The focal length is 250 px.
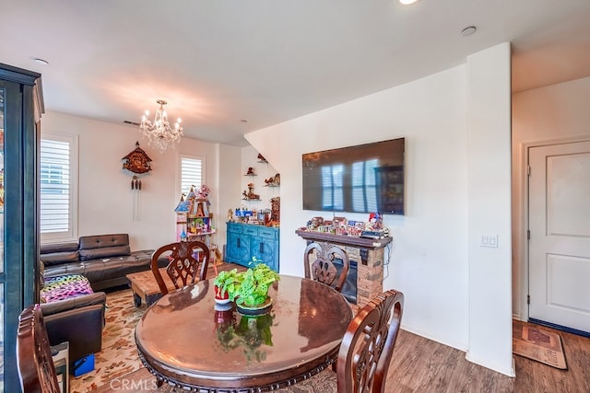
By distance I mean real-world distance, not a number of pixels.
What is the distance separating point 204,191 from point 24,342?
495cm

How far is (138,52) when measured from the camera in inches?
93.0

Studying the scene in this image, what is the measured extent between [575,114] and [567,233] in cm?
134

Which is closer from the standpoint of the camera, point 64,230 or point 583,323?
point 583,323

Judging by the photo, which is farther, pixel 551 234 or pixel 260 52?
pixel 551 234

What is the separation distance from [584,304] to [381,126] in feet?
9.74

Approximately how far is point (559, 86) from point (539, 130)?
50 centimetres

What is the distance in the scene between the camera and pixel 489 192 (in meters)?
2.29

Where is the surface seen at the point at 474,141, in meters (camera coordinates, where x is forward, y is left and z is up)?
(2.38, -1.68, 0.52)

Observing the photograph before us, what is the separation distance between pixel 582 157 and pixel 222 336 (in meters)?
4.06

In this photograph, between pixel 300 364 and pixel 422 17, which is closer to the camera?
pixel 300 364

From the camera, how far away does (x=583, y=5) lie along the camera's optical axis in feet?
5.73

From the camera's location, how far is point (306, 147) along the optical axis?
13.6ft

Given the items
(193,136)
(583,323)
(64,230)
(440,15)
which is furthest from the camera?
(193,136)

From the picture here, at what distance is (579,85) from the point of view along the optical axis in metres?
2.80

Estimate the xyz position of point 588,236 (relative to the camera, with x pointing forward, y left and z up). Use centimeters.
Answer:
(279, -322, -43)

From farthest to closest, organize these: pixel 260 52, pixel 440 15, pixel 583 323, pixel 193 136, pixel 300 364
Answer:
pixel 193 136 → pixel 583 323 → pixel 260 52 → pixel 440 15 → pixel 300 364

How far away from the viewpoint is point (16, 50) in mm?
2312

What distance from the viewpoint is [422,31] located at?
6.72ft

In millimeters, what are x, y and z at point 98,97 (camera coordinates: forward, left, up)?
(3432, 2652, 1342)

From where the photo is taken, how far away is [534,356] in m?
2.41

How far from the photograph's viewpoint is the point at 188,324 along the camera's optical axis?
138 centimetres

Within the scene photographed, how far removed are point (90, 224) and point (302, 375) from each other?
16.4 ft
